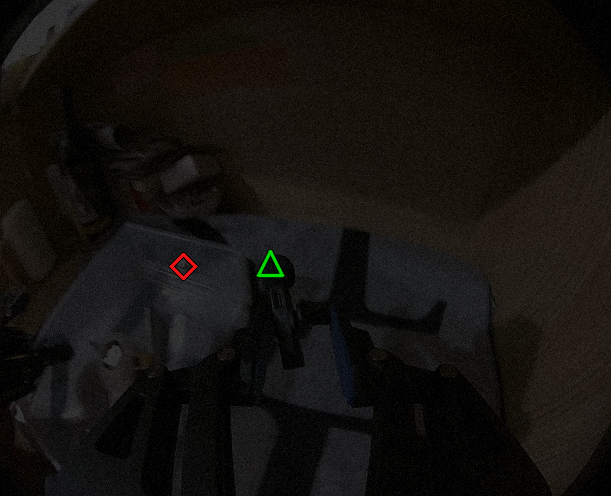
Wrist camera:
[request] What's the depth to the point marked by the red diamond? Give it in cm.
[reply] 25 cm
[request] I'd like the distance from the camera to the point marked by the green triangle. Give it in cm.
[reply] 14 cm
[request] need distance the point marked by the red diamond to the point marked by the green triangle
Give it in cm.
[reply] 16 cm
